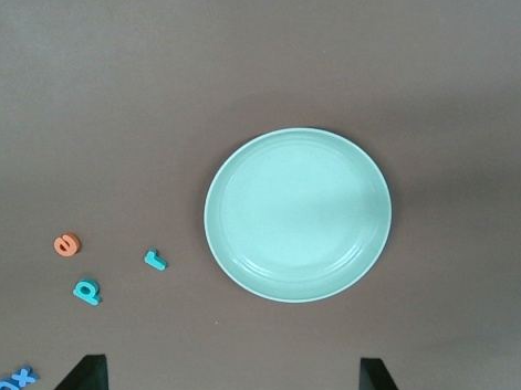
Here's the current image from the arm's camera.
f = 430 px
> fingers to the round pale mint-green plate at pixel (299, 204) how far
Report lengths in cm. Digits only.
31.9
